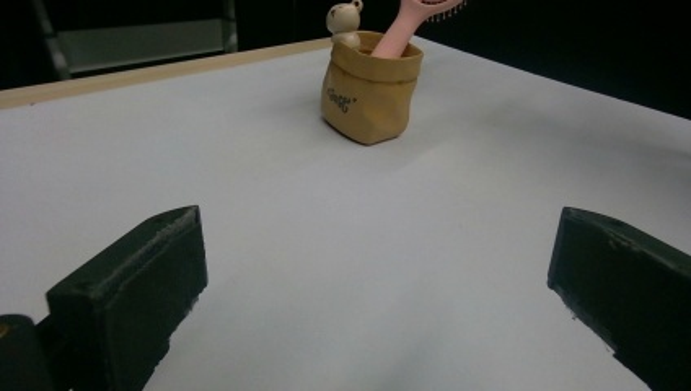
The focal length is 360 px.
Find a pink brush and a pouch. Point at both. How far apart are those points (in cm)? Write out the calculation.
Pink brush: pixel (411, 17), depth: about 29.0 cm
Pouch: pixel (367, 87), depth: about 28.1 cm
Offset in the image plane: about 7.1 cm
Depth offset = 29.0 - 28.1 = 0.9 cm
Total distance = sqrt(offset in the image plane^2 + depth offset^2) = sqrt(7.1^2 + 0.9^2) = 7.2 cm
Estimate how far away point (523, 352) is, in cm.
17.6
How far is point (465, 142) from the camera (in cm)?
34.6
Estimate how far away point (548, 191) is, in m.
0.30
